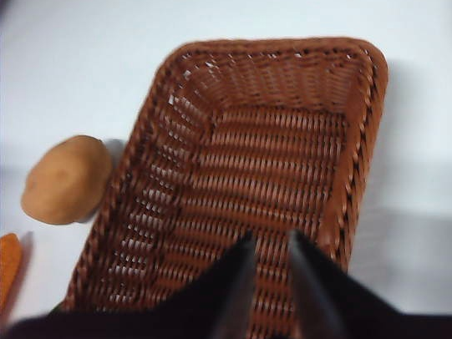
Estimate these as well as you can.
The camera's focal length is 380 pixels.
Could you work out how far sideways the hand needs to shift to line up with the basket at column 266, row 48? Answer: 5mm left
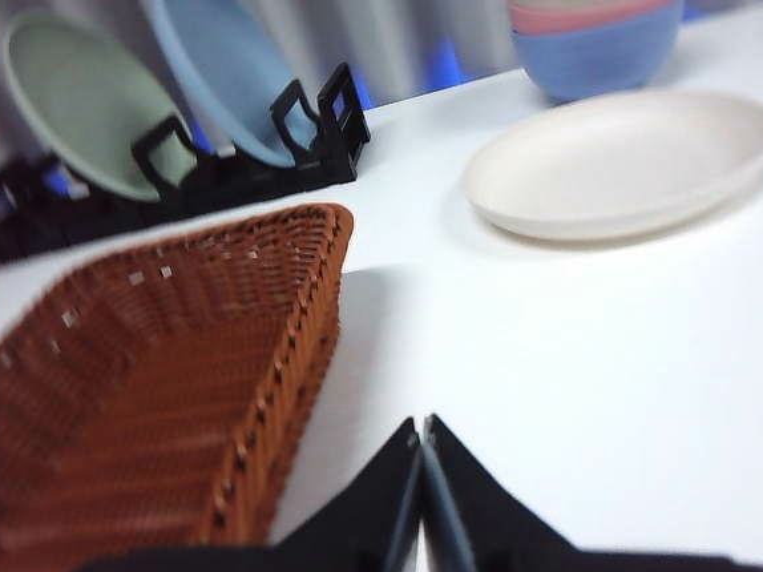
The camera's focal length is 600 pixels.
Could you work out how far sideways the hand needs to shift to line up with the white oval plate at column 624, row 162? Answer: 146mm right
